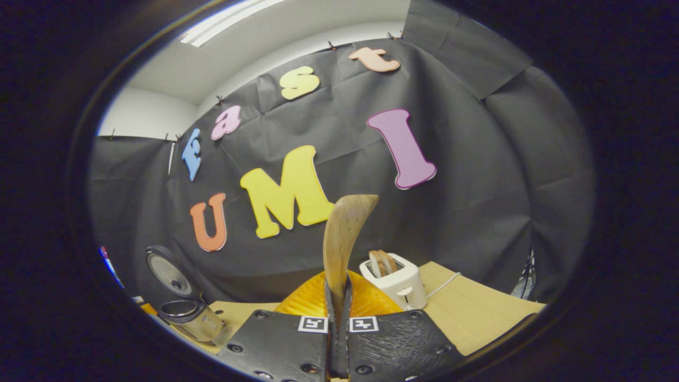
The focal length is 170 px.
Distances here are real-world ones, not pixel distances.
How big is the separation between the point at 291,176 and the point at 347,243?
58.1cm

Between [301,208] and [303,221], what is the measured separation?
0.055 meters

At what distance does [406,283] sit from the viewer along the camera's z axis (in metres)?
0.326

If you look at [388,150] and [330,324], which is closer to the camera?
[330,324]

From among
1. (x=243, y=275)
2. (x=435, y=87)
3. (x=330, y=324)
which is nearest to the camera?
(x=330, y=324)

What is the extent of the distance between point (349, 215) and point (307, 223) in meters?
0.529

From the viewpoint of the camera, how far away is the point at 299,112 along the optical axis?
2.089ft

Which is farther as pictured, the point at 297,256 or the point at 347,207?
the point at 297,256

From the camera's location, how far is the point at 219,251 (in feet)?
2.372

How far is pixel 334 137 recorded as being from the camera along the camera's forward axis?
0.596 meters

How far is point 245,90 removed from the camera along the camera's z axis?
2.380ft

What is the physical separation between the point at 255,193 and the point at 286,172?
176 millimetres

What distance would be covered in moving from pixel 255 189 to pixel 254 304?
651mm

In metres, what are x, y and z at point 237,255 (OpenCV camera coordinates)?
(-0.465, 0.262, 0.692)

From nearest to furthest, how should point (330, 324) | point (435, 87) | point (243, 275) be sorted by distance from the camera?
point (330, 324), point (435, 87), point (243, 275)

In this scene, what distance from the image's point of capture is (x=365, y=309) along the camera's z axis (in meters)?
0.083

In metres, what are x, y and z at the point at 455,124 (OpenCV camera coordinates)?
(0.422, -0.330, 0.451)

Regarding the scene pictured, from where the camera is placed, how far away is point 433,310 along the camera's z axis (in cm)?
33.6

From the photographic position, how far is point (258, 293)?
0.673m

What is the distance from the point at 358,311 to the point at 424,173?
1.786 feet

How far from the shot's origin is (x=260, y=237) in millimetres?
673

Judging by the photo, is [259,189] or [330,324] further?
[259,189]

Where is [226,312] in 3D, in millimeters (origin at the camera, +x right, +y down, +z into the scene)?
(-591, 641, 608)
